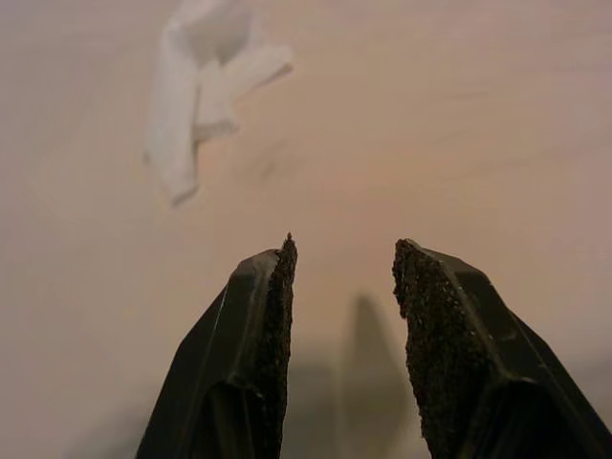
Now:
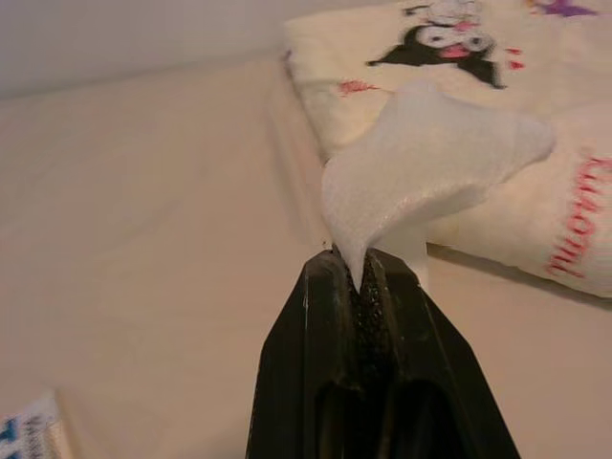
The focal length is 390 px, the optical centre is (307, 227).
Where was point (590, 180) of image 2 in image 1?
out of view
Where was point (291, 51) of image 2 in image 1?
out of view
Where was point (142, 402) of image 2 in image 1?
[5, 106]
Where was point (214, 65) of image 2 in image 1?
out of view
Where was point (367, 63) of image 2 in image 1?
out of view
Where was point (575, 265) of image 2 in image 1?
out of view
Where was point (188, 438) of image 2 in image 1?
[75, 147]
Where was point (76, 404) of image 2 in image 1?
out of view
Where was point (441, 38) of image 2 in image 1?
out of view
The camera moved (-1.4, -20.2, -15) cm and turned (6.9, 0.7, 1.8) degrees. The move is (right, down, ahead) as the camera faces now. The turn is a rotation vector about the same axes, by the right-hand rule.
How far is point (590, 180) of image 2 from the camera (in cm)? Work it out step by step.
In image 1: out of view, so can't triangulate
Depth by eye ≈ 36.8 cm
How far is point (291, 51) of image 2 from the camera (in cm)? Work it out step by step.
In image 1: out of view, so can't triangulate
Depth by eye ≈ 71.4 cm
